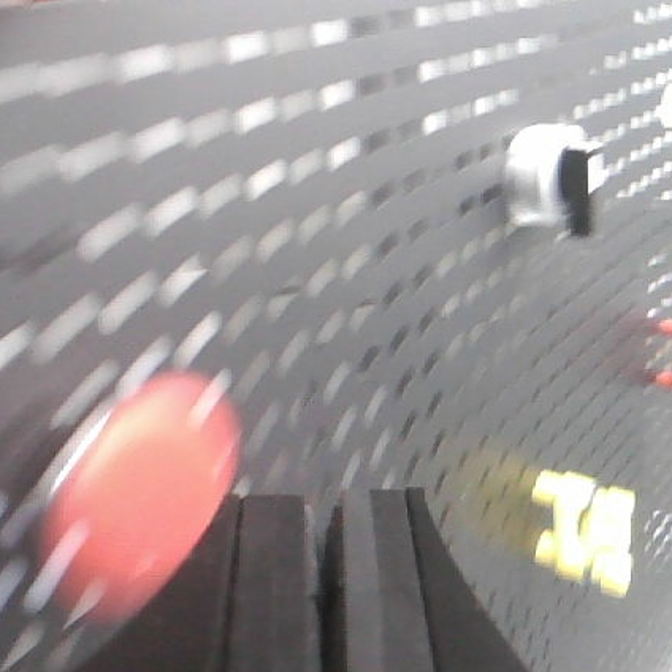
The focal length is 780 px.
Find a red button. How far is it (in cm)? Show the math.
Pixel: (141, 492)
Edges: (64, 604), (219, 382)
Size in the image = √((219 - 64)² + (604 - 382)²) = 271 px
Actual size ≈ 6.1 cm
Distance = focal length · actual size / size in the image = 780 · 6.1 / 271 = 17.6 cm
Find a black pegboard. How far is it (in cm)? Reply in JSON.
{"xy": [357, 316], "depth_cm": 23.8}
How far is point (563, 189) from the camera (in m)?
0.280
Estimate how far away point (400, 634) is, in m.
0.081
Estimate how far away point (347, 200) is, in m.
0.224
